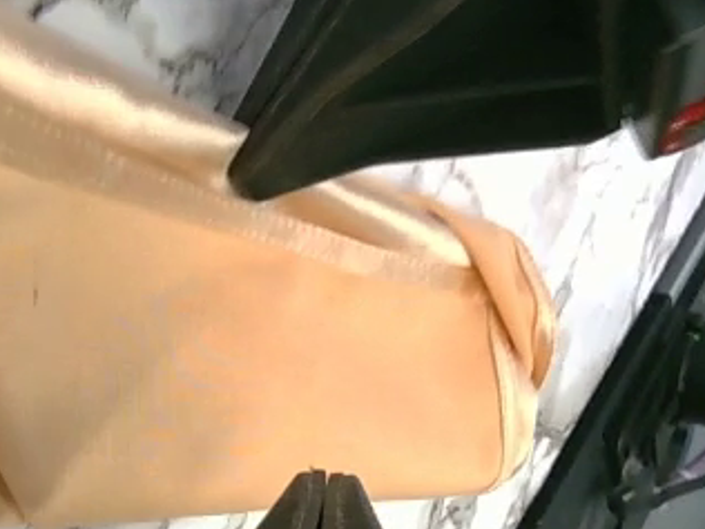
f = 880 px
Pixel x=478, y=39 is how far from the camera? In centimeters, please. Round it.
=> 16cm
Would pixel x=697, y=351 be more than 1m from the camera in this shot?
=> no
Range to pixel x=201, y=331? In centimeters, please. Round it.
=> 18cm
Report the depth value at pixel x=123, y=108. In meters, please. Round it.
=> 0.16m
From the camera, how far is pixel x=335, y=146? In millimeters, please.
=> 181mm
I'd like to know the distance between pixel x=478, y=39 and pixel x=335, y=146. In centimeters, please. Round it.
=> 4cm
